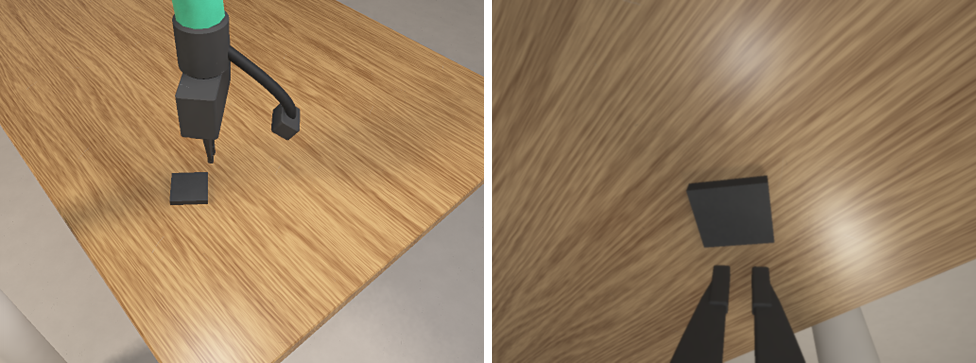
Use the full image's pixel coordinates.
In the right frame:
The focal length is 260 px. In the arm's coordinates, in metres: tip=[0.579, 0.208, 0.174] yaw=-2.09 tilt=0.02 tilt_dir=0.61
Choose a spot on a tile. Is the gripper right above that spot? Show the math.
Tile: pixel (732, 211)
Spot straight below the gripper: (745, 165)
Gap right in the image ≈ -0.008 m
Gap up in the image ≈ -0.032 m
Image right, in the arm's axes = (cos(yaw), sin(yaw)) = (cos(-2.09), sin(-2.09)) = (-0.496, -0.868)
Image up, in the arm's axes = (-sin(yaw), cos(yaw)) = (0.868, -0.496)
Move = gap right × image right + gap up × image up = -0.008 × (-0.496, -0.868) + (-0.032) × (0.868, -0.496) = (-0.024, 0.023) m
New position = tip + move = (0.579, 0.208) + (-0.024, 0.023) = (0.555, 0.231) m
Length of the move = √((-0.024)² + 0.023²) = 0.033 m
Lined up (within 0.02 m)? 0.033 ≥ 0.02, so no
